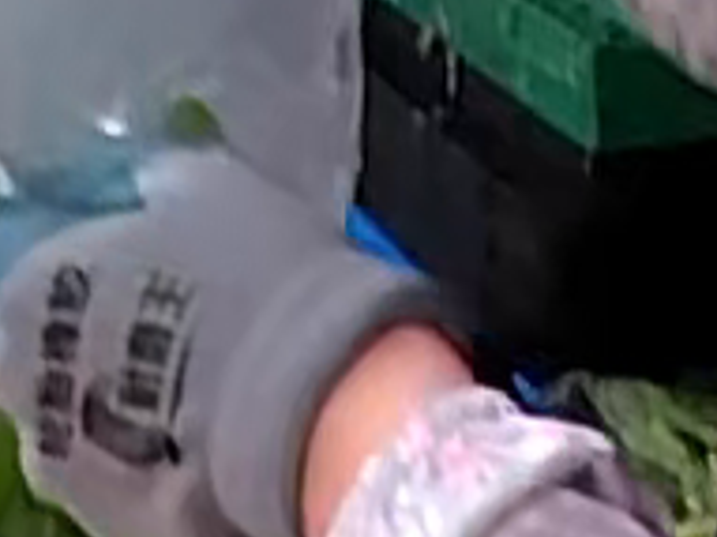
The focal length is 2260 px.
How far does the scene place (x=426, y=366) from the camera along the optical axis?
0.424m

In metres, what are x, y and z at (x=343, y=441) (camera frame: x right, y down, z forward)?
(-0.003, 0.033, 0.428)

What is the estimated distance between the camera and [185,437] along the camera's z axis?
0.452 m

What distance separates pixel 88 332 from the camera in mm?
454

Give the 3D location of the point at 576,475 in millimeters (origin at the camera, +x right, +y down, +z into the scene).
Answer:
(40, 38, 418)

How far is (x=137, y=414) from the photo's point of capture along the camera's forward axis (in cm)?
45.6

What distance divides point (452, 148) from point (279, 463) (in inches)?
35.22

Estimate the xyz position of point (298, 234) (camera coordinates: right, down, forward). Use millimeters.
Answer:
(-12, -7, 461)

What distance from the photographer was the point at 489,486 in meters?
0.407

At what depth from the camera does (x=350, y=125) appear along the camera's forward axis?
4.706 feet

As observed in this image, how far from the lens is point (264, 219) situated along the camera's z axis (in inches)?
18.17

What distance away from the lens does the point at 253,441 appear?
0.443 meters

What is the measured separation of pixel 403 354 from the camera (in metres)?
0.424
